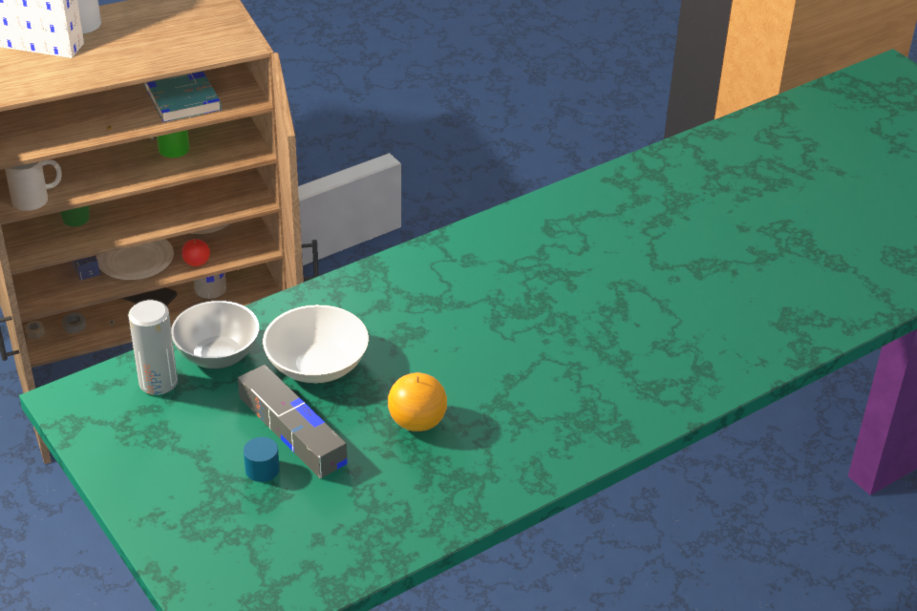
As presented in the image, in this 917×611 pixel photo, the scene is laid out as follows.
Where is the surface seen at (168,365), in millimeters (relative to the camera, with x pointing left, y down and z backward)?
(397, 82, -2136)

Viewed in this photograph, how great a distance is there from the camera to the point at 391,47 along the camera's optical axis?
14.875 ft

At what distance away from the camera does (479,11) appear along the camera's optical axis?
4699mm

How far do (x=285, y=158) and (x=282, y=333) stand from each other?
3.246ft

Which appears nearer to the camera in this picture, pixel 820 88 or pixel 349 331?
pixel 349 331

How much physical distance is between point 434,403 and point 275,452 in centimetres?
21.9

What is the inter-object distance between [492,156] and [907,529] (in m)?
1.526

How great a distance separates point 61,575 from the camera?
3021 millimetres

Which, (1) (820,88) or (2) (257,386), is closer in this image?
(2) (257,386)

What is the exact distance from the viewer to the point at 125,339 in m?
3.529

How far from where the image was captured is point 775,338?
2282 mm

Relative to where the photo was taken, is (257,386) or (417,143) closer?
(257,386)

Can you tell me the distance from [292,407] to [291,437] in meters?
0.046

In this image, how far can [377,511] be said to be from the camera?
2.009 m

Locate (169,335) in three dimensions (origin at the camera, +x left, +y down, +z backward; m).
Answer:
(0.391, 0.041, -2.113)

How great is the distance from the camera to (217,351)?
87.73 inches

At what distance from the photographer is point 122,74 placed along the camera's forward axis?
314.0 cm

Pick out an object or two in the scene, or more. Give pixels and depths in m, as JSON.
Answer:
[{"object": "box", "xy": [292, 421], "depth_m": 2.074}, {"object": "can", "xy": [153, 347], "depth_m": 2.101}]
